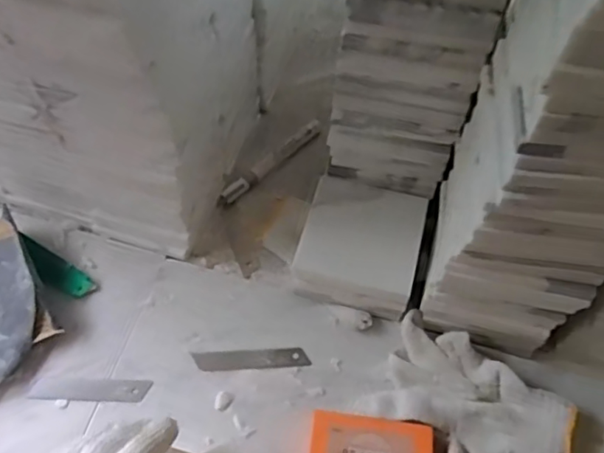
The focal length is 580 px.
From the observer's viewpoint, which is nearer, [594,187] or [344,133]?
[594,187]

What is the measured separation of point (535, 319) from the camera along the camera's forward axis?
46.0cm

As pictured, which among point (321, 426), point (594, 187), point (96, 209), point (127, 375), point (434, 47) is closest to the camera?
point (594, 187)

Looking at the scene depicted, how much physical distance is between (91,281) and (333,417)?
0.261 meters

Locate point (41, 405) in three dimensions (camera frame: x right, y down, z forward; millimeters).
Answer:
(-224, 154, 488)

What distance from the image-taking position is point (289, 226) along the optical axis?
0.577 m

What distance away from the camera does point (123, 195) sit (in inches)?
20.44

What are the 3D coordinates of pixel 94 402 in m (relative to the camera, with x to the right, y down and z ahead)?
(-0.179, 0.152, 0.492)

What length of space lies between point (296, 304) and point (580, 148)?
31.3 cm

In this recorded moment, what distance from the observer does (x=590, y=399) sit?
0.510 metres

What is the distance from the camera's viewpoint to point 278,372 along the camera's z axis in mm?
508

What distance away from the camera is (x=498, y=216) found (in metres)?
0.337

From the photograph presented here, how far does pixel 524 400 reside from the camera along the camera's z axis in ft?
1.558

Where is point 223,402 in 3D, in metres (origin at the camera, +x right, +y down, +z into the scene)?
(-0.067, 0.151, 0.492)

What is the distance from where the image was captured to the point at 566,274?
1.287ft

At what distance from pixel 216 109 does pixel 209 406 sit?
0.866 feet

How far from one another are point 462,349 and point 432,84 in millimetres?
221

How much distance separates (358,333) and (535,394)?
0.500 ft

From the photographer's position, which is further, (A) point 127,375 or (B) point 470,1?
(A) point 127,375

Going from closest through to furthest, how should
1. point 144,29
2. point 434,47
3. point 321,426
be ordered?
point 144,29 < point 434,47 < point 321,426

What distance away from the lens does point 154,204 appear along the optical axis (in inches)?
20.07

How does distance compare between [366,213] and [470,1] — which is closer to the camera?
[470,1]
